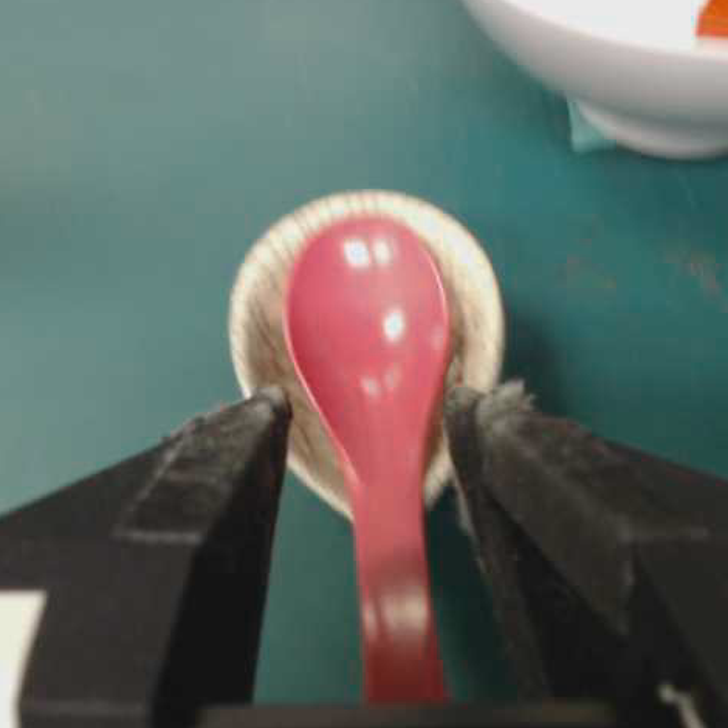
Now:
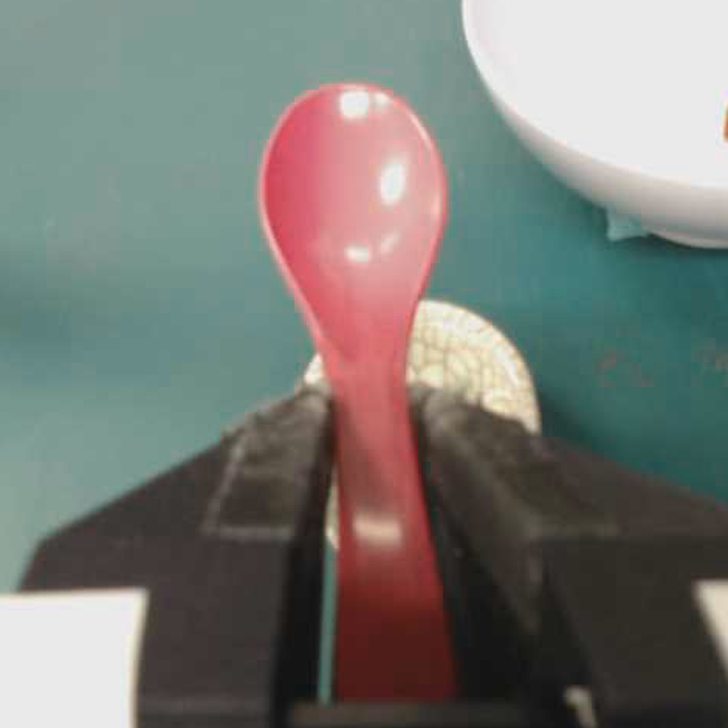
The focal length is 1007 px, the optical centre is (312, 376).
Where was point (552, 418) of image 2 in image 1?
[513, 323]
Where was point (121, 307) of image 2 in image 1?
[40, 216]
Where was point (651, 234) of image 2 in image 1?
[618, 146]
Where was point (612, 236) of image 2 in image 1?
[577, 148]
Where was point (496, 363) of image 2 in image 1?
[455, 251]
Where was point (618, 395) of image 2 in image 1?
[585, 299]
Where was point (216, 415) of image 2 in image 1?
[143, 325]
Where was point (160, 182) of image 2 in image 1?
[86, 90]
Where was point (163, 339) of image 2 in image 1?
[85, 248]
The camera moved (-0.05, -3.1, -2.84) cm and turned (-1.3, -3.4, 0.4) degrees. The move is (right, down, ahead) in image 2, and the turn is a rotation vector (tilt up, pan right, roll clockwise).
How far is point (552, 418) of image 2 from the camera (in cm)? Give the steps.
In image 1: (513, 323)
Lens distortion: small
Corrected for the turn = (513, 323) rotated by (1.3, 3.4, -0.4) degrees = (576, 298)
Shift in y = 298 − 418 = -120 px
Pixels from centre = 298 − 376 = -78 px
Depth = (focal length × move down − pixels from centre × move ahead) ÷ shift = (1007 × (-3.1) − (-78) × (-2.84)) ÷ (-120) = (-3121.7 − 221.52) ÷ (-120) = -3343.22 ÷ (-120) = 27.9 cm
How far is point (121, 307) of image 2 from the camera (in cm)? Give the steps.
In image 1: (40, 216)
Lens distortion: small
Corrected for the turn = (40, 216) rotated by (1.3, 3.4, -0.4) degrees = (101, 197)
Shift in y = 197 − 307 = -110 px
Pixels from centre = 197 − 376 = -179 px
Depth = (focal length × move down − pixels from centre × move ahead) ÷ shift = (1007 × (-3.1) − (-179) × (-2.84)) ÷ (-110) = (-3121.7 − 508.36) ÷ (-110) = -3630.06 ÷ (-110) = 33.0 cm
